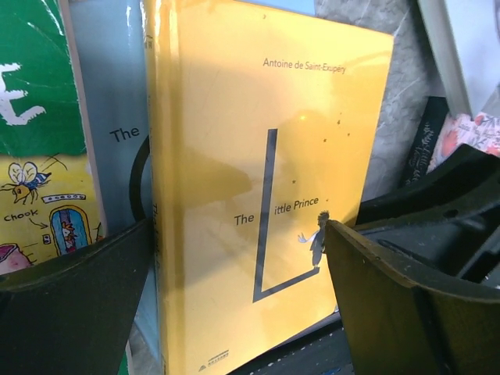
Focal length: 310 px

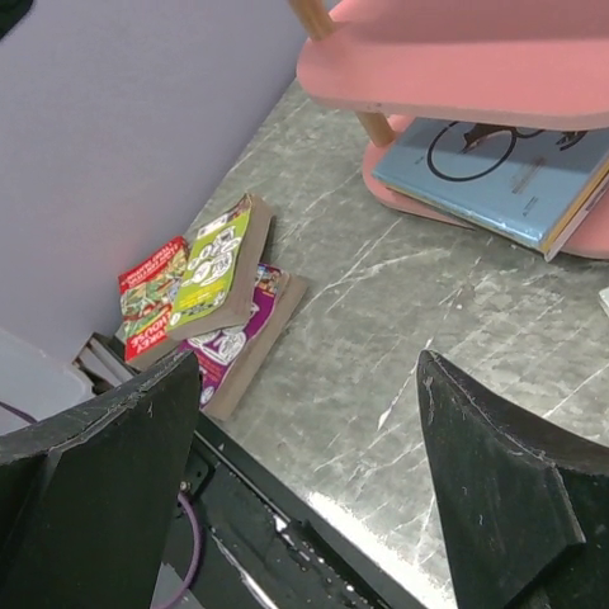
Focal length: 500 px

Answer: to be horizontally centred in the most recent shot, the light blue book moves left.
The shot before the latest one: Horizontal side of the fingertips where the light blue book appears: left
